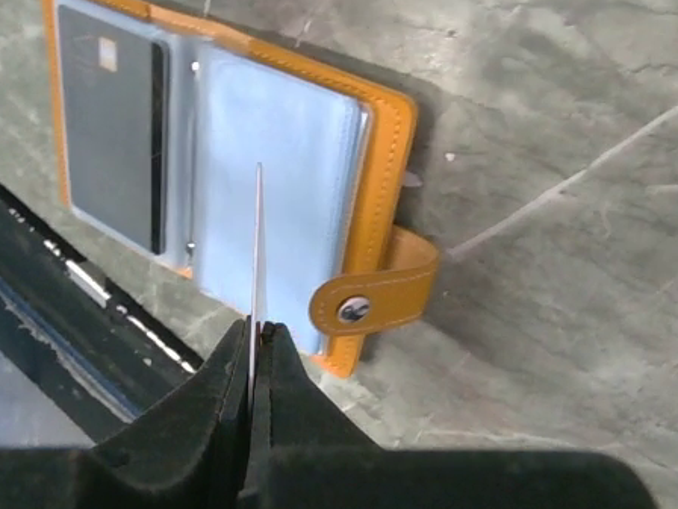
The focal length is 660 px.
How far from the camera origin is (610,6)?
5.90 inches

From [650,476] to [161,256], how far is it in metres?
0.183

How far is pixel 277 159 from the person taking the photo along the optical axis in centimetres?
20.5

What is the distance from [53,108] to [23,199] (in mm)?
73

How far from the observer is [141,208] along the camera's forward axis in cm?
24.9

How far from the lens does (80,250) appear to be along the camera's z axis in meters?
0.307

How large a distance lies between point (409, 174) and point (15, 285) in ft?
0.861

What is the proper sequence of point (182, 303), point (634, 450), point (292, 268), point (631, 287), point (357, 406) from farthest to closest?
point (182, 303) > point (357, 406) > point (292, 268) > point (634, 450) > point (631, 287)

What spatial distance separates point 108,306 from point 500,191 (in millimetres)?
207

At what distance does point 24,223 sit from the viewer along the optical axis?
1.059 feet

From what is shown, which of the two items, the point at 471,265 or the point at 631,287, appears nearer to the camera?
the point at 631,287

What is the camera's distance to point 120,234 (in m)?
0.264

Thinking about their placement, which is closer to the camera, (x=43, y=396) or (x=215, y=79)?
(x=215, y=79)

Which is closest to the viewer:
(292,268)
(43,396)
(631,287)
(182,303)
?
(631,287)

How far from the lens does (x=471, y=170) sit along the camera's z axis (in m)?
0.184

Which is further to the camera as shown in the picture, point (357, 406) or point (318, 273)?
point (357, 406)

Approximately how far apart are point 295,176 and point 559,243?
0.258 feet

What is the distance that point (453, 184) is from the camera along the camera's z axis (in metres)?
0.189

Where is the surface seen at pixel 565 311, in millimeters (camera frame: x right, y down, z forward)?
(62, 16, 188)

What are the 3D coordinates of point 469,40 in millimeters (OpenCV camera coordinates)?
(33, -54, 168)

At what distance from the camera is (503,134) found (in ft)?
0.573

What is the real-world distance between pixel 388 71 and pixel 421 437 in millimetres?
129

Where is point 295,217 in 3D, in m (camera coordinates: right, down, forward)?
(-0.014, -0.012, 0.211)
